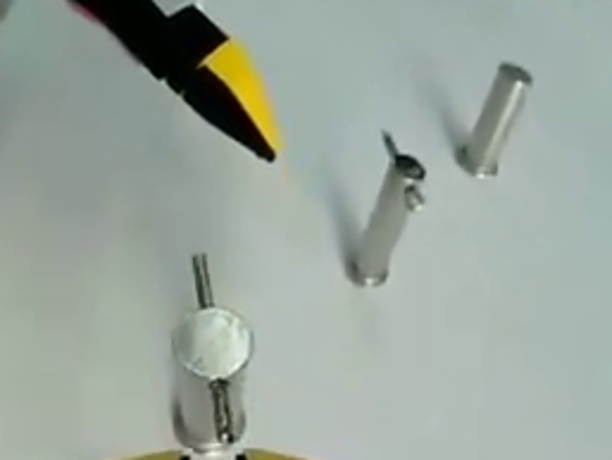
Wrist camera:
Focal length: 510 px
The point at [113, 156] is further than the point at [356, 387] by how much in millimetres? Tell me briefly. Depth difference is 59 mm.
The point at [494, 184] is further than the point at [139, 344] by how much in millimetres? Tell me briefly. Depth difference is 97 mm.
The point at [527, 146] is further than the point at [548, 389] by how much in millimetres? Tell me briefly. Depth difference is 113 mm.
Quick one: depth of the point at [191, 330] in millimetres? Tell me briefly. Depth: 118 mm.
